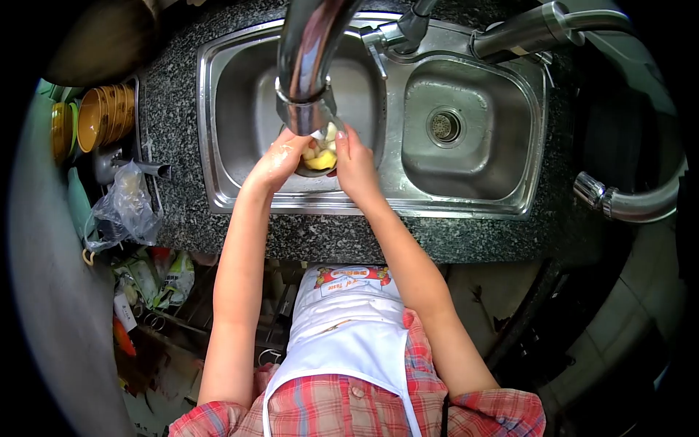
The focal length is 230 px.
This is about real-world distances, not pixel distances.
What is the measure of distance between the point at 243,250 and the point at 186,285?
99.3cm

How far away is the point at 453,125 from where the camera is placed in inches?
20.00

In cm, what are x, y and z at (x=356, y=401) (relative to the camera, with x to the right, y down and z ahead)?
(0.2, 14.5, 14.6)

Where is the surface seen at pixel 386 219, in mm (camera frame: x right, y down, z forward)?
(46, -11, 317)

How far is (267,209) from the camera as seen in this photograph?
29.5 cm

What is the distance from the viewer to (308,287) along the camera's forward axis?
0.53m

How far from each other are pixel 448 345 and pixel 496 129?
0.51 metres

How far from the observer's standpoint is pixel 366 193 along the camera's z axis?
316 millimetres

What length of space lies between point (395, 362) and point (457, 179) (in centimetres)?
42.3

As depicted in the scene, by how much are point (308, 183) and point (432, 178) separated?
27.7cm

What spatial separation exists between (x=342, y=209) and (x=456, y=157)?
1.087 feet

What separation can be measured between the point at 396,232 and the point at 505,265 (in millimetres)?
692

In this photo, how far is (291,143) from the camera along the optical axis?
0.898 feet

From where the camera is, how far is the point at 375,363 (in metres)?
0.20

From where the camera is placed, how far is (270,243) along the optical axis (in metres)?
0.44

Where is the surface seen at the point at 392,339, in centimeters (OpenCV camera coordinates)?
(5.1, 14.5, 26.2)

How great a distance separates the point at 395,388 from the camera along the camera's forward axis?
17.7 centimetres

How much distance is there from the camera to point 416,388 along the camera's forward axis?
0.611 ft
